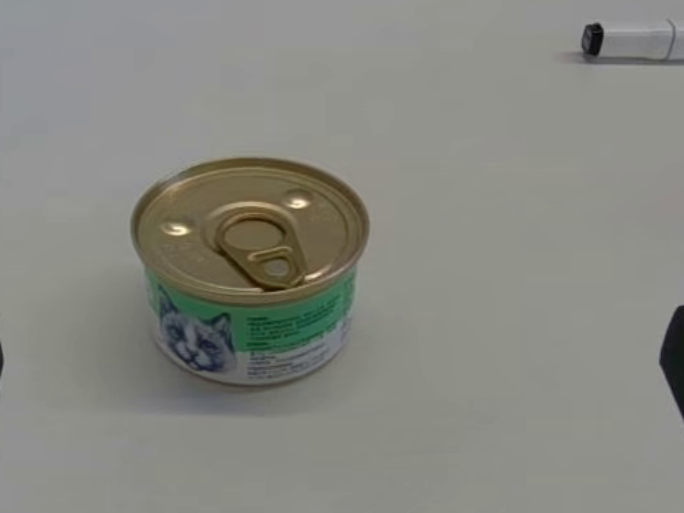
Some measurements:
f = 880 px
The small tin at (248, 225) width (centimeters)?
about 5.4 centimeters
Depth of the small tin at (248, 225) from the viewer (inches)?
about 9.7 inches
